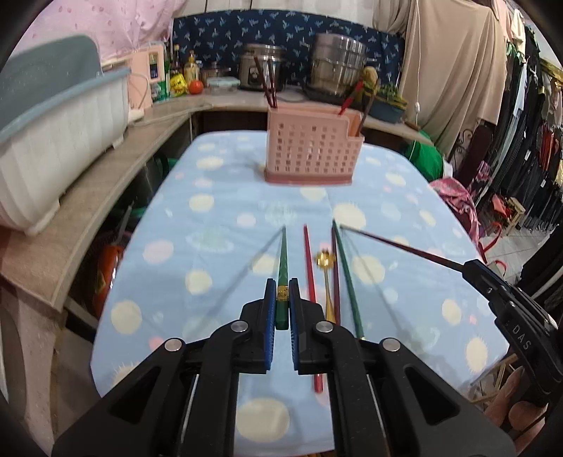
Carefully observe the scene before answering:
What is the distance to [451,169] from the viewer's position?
1031mm

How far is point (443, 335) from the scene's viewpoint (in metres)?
0.21

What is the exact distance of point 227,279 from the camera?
261mm

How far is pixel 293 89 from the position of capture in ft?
3.53

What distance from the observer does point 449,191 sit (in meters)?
0.97

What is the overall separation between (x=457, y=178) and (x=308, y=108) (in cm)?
145.2

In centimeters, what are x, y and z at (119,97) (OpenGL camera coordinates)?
(-33.9, 27.3, -29.2)

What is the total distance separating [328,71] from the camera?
798mm

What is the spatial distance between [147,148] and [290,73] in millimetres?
1152

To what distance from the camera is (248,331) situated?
2.78 inches

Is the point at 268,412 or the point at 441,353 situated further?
the point at 441,353

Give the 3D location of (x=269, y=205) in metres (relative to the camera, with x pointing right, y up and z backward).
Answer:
(-0.022, 0.038, -0.364)

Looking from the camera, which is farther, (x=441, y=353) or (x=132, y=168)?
(x=132, y=168)

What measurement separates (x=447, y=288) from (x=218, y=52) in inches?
59.53

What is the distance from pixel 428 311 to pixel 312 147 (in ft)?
1.09

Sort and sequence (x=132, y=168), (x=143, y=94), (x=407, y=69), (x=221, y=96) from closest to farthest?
(x=132, y=168), (x=143, y=94), (x=221, y=96), (x=407, y=69)

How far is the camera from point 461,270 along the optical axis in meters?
0.15
